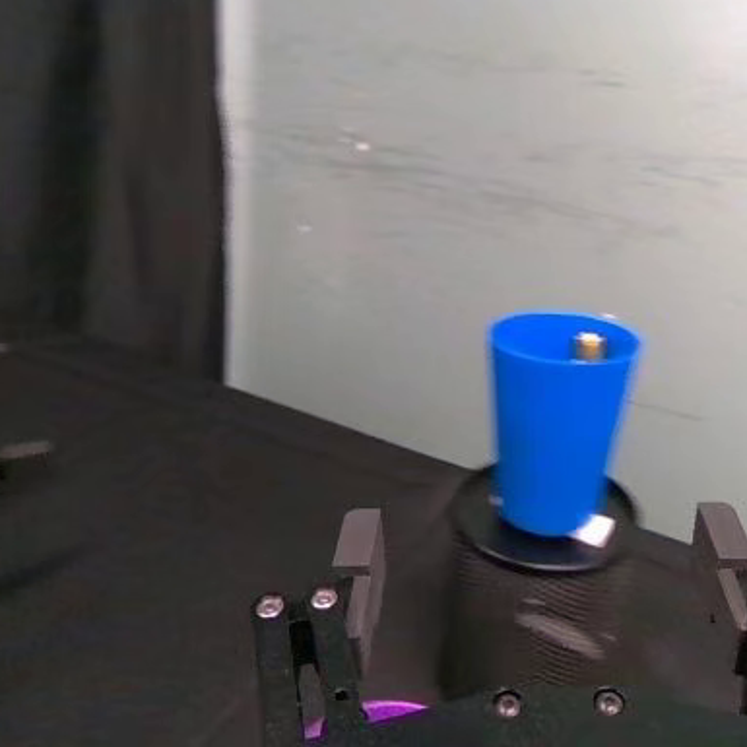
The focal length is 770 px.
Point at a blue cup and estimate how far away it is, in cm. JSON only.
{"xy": [557, 402], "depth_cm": 29.1}
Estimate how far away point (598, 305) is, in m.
0.803
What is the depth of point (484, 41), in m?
0.800
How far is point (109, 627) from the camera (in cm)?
38.1
